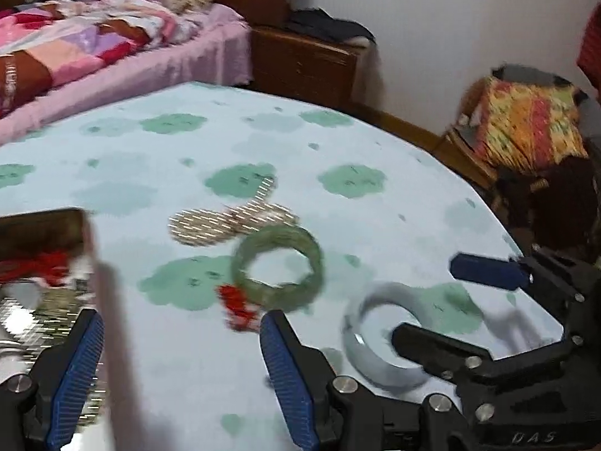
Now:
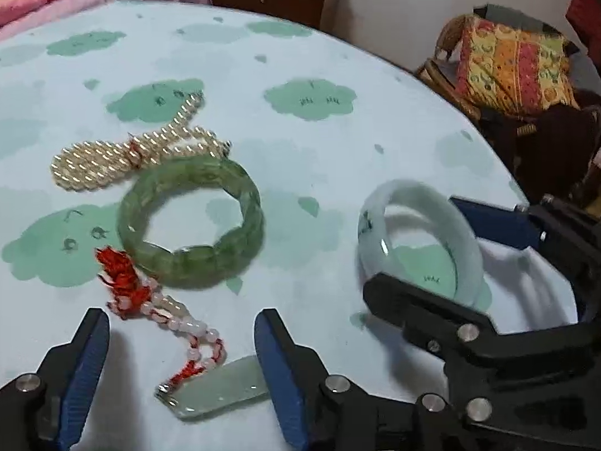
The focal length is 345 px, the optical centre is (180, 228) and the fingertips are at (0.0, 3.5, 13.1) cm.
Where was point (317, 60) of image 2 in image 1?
[356, 147]
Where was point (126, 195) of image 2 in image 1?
[237, 250]
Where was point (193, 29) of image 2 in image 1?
[260, 118]
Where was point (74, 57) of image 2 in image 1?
[167, 136]
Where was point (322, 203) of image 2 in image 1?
[362, 259]
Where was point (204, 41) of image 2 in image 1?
[269, 129]
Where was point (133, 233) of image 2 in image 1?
[243, 274]
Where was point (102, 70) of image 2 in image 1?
[193, 150]
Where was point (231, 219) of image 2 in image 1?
[302, 268]
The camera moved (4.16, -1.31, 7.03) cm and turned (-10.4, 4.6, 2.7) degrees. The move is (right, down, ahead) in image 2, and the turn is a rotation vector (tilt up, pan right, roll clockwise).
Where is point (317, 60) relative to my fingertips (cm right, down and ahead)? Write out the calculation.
Match in image 1: (356, 147)
Lens distortion: too large to triangulate
Depth ≈ 24.4 cm
Right of the camera ≈ 11.3 cm
Down from the camera ≈ -13.9 cm
Offset = (right, down, depth) − fingertips = (11.3, -13.9, 24.4) − (0.0, 3.5, 13.1) = (11.3, -17.4, 11.3) cm
Between the fingers? no
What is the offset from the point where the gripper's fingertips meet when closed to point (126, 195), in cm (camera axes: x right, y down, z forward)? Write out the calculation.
Match in image 1: (237, 250)
Lens distortion: small
With the camera's turn undone = (237, 250) rotated by (10.4, -4.6, -2.7) degrees = (209, 185)
Disparity in x = 209 − 126 = 83 px
Pixels from centre = 209 − 180 = 29 px
Depth = (focal length × move right − pixels from centre × move ahead) ÷ disparity = (345 × 4.16 − 29 × 7.03) ÷ 83 = (1435.2 − 203.87) ÷ 83 = 1231.33 ÷ 83 = 14.8 cm
Right of the camera = (x − centre x) × depth ÷ focal length = (126 − 180) × 14.8 ÷ 345 = -2.3 cm
Down from the camera = (y − centre y) × depth ÷ focal length = (195 − 228) × 14.8 ÷ 345 = -1.4 cm
Offset = (right, down, depth) − fingertips = (-2.3, -1.4, 14.8) − (0.0, 3.5, 13.1) = (-2.3, -4.9, 1.7) cm
Between the fingers? no
